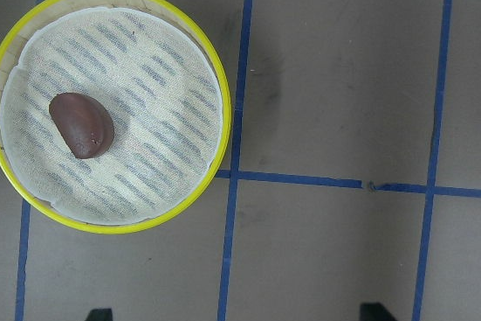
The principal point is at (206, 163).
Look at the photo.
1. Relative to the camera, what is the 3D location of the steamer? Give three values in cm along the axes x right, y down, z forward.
(-5.7, 0.3, 40.4)
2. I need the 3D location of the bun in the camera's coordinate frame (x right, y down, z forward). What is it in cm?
(-11.1, -3.4, 35.8)
